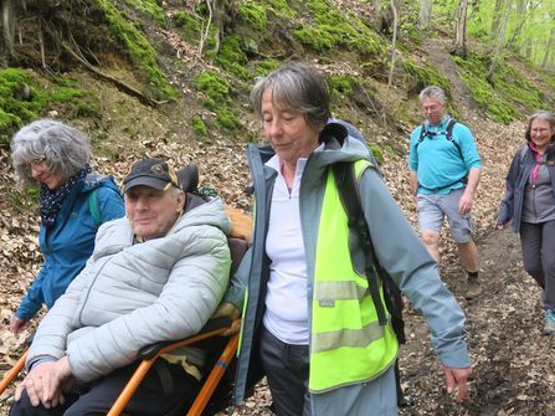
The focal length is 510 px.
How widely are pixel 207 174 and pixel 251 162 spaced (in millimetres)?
5906

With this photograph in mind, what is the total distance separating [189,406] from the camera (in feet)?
9.16

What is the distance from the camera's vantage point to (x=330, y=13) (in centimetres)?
1620

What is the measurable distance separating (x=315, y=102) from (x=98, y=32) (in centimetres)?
806

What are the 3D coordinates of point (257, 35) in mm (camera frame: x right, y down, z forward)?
(-485, -4228, 12837)

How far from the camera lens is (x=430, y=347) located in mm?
5431

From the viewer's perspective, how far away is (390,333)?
2.38 metres

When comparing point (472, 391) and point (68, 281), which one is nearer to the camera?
point (68, 281)

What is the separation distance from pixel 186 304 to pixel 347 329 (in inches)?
33.1

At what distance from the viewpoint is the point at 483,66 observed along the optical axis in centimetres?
2432

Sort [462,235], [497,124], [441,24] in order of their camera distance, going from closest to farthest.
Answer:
[462,235] < [497,124] < [441,24]

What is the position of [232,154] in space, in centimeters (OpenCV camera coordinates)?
(-80, -96, 934)

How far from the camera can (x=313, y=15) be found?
612 inches

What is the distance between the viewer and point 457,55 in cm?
2296

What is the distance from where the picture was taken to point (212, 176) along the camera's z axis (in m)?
8.47

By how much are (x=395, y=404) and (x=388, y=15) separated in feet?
60.8

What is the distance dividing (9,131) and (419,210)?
551 centimetres

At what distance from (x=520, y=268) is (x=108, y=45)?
7790 millimetres

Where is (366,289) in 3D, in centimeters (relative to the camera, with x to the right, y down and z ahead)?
(40, 36, 227)

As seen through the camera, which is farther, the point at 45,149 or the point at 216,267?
the point at 45,149

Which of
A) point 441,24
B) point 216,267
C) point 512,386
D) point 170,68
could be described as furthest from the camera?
point 441,24

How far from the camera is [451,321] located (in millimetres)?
2141
